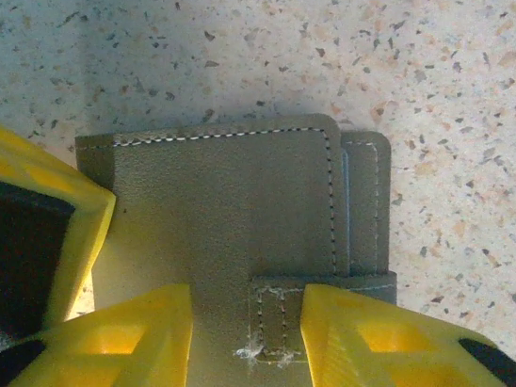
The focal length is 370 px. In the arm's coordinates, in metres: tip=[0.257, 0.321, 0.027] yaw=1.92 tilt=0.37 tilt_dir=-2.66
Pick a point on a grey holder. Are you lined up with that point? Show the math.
Grey holder: at (223, 208)
Where the gripper would land: (248, 298)
Gap right in the image ≈ -0.006 m
Gap up in the image ≈ 0.024 m
Image right, in the arm's axes = (cos(yaw), sin(yaw)) = (cos(1.92), sin(1.92)) = (-0.342, 0.940)
Image up, in the arm's axes = (-sin(yaw), cos(yaw)) = (-0.940, -0.342)
Move = gap right × image right + gap up × image up = -0.006 × (-0.342, 0.940) + 0.024 × (-0.940, -0.342) = (-0.021, -0.014) m
Goal = tip + move = (0.257, 0.321) + (-0.021, -0.014) = (0.236, 0.307) m
Distance to move = √((-0.021)² + (-0.014)²) = 0.025 m
Lined up (within 0.02 m)? 0.025 ≥ 0.02, so no
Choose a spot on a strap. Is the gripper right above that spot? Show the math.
Strap: at (271, 316)
Where the gripper would land: (248, 298)
Gap right in the image ≈ 0.006 m
Gap up in the image ≈ -0.004 m
Image right, in the arm's axes = (cos(yaw), sin(yaw)) = (cos(1.92), sin(1.92)) = (-0.342, 0.940)
Image up, in the arm's axes = (-sin(yaw), cos(yaw)) = (-0.940, -0.342)
Move = gap right × image right + gap up × image up = 0.006 × (-0.342, 0.940) + (-0.004) × (-0.940, -0.342) = (0.002, 0.007) m
Goal = tip + move = (0.257, 0.321) + (0.002, 0.007) = (0.259, 0.328) m
Distance to move = √(0.002² + 0.007²) = 0.007 m
Lined up (within 0.02 m)? 0.007 < 0.02, so yes
